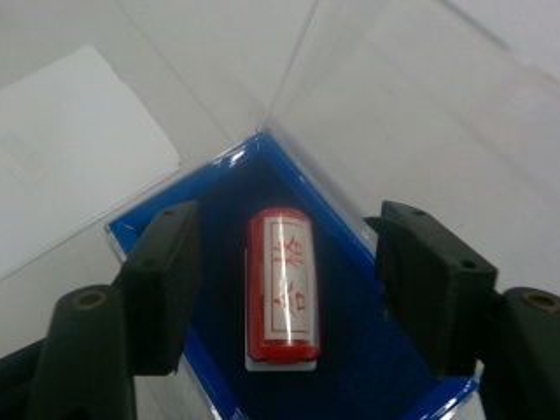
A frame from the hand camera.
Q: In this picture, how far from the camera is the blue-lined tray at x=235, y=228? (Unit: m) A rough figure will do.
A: 0.16
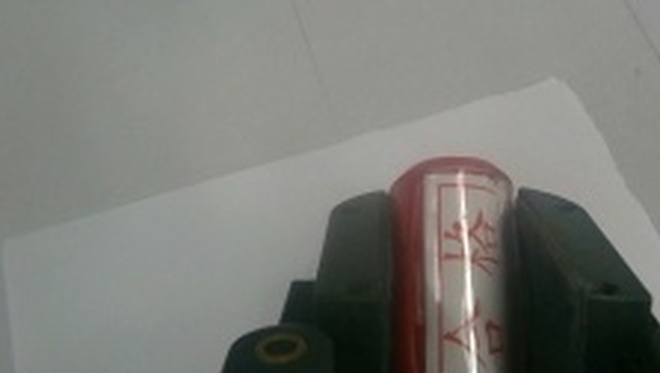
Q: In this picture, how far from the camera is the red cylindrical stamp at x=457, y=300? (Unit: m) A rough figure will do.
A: 0.08
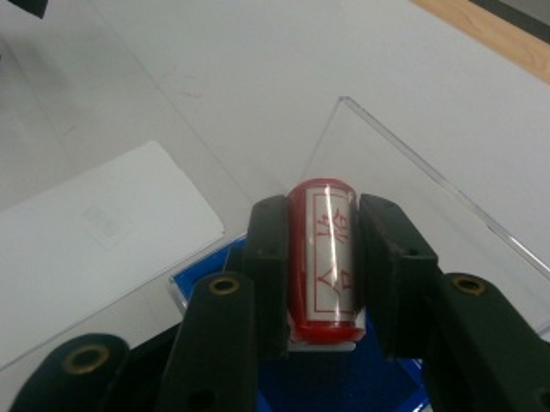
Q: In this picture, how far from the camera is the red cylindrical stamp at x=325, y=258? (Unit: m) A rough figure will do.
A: 0.09
